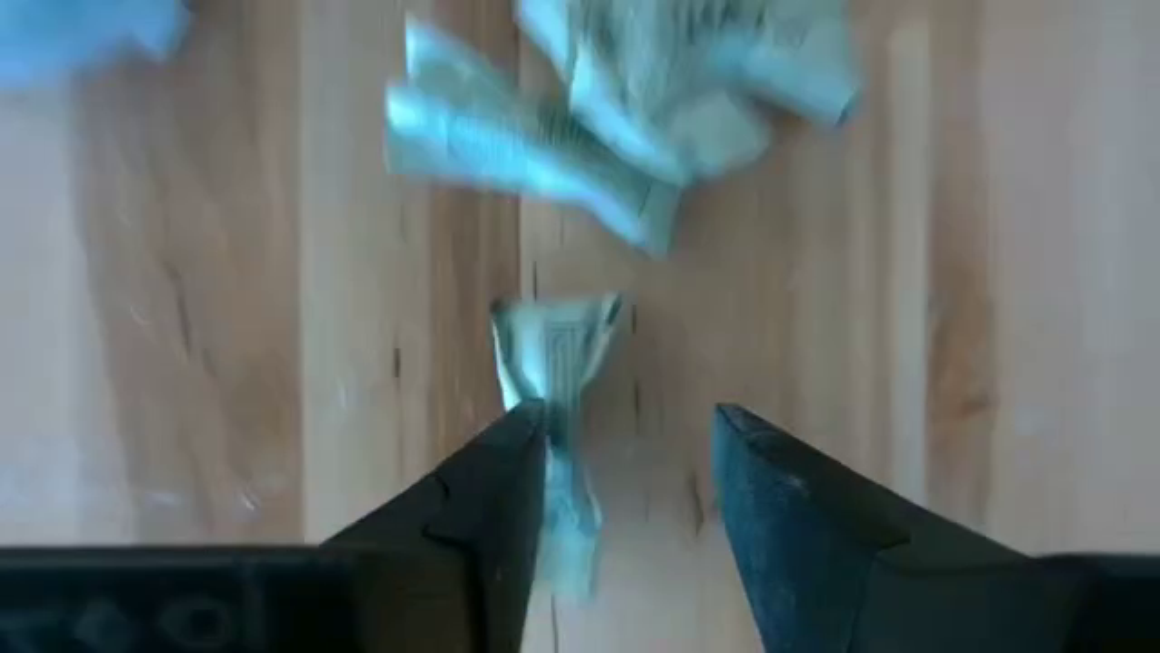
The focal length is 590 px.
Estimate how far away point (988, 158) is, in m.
0.13
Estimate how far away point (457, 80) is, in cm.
11.2
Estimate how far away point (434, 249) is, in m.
0.12
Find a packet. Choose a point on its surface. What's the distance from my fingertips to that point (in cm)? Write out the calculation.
Where the fingertips would meet: pixel (638, 435), depth ≈ 11.0 cm
Packet: pixel (553, 334), depth ≈ 11.1 cm
Ahead = object depth - fingertip depth = 11.1 - 11.0 = 0.1 cm
Right of the fingertips ≈ -1.6 cm
Down from the fingertips ≈ -1.9 cm
Distance = √(ahead² + right² + down²) = √(0.1² + (-1.6)² + (-1.9)²) = 2.5 cm
